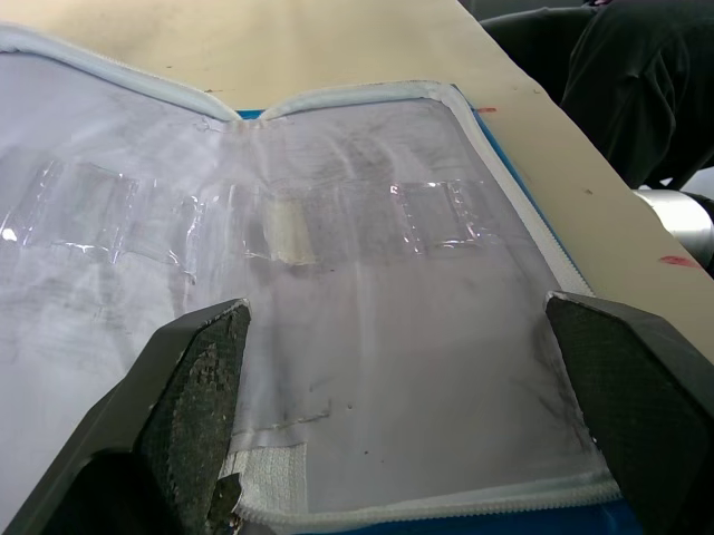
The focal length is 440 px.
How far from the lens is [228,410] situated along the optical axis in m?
0.083

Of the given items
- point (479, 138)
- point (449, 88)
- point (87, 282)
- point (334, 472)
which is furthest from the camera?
point (449, 88)

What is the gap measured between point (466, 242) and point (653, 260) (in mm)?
50

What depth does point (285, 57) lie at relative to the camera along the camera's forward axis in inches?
8.82

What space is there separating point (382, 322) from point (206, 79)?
0.166 metres

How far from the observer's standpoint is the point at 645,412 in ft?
0.214

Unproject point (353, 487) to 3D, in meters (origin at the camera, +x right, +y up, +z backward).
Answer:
(-0.001, -0.039, -0.077)

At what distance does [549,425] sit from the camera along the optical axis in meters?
0.083

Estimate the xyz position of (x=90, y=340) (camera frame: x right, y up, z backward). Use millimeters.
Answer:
(-57, -16, -92)

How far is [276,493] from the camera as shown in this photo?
7.7 centimetres

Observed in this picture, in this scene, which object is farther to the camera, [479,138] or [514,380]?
[479,138]

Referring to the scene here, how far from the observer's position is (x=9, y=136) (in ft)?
0.387

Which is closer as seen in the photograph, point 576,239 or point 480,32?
point 576,239

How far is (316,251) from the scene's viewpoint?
0.381 feet

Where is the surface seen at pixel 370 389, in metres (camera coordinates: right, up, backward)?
(0.003, -0.025, -0.090)

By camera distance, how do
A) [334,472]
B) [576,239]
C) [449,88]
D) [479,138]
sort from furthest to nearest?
[449,88]
[479,138]
[576,239]
[334,472]

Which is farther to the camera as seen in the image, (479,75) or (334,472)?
(479,75)

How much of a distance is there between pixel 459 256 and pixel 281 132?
0.084 metres

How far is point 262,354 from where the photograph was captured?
9.7 centimetres

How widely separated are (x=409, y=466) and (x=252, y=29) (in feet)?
0.848

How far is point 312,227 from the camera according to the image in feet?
0.399

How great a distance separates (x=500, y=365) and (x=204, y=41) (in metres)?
0.243
